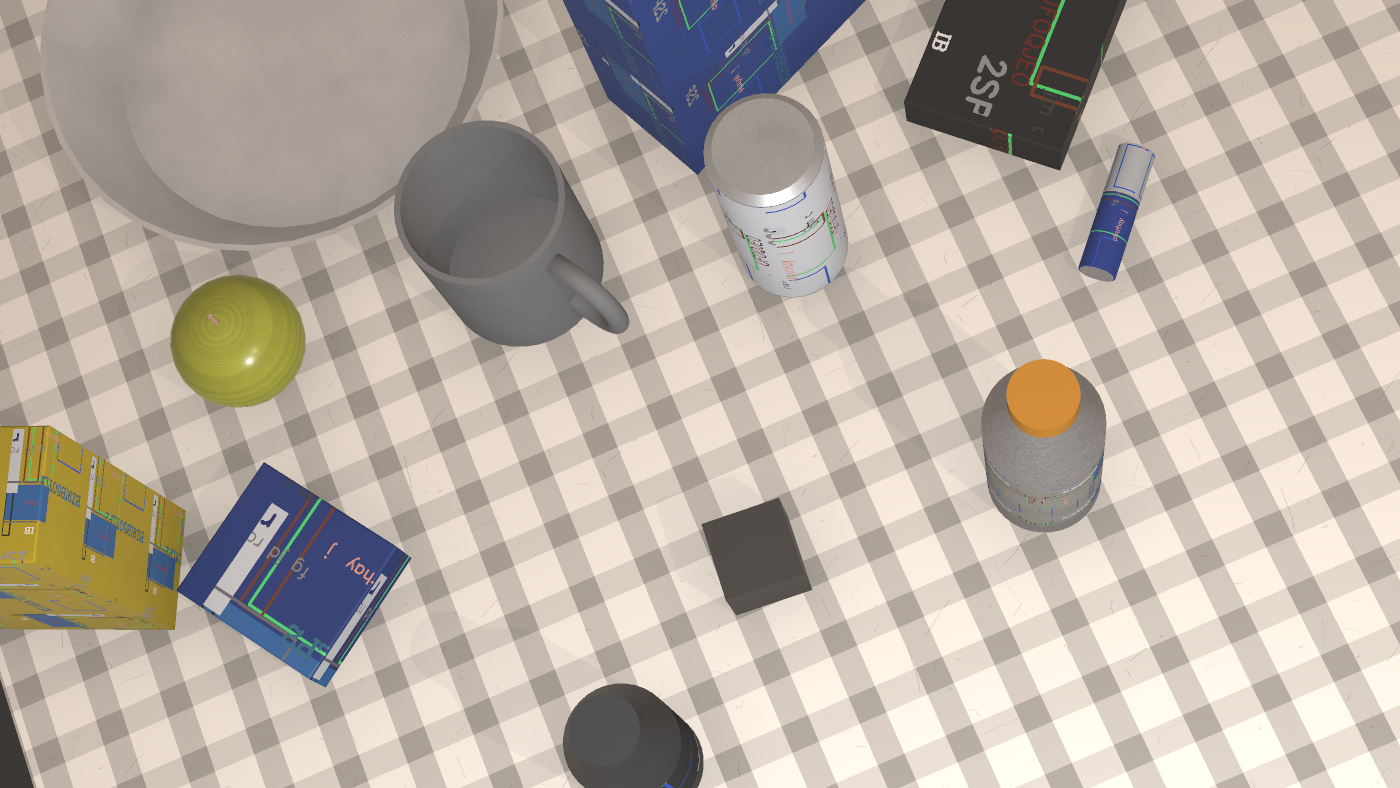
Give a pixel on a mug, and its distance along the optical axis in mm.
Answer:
(493,226), 1148 mm

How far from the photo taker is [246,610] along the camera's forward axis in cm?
108.8

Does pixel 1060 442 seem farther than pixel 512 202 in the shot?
No

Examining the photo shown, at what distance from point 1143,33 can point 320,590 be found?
481 millimetres

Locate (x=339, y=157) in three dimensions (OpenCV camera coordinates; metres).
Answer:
(-0.183, -0.120, 1.171)

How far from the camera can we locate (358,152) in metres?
1.170

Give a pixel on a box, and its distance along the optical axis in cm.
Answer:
(294, 574), 108.9 cm

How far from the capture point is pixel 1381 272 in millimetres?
1081

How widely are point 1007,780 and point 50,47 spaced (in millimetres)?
598

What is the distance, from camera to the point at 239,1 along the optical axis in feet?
3.948

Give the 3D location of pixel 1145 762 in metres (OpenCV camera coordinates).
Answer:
(0.200, 0.166, 1.036)

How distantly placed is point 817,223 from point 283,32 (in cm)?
33.0

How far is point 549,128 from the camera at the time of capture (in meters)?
1.163

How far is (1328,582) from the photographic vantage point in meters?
1.046

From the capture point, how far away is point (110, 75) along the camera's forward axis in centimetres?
119.5

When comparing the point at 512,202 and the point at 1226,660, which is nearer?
the point at 1226,660

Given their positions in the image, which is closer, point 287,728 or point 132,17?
point 287,728

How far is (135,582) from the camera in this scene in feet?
3.511

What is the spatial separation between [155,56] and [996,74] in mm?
437
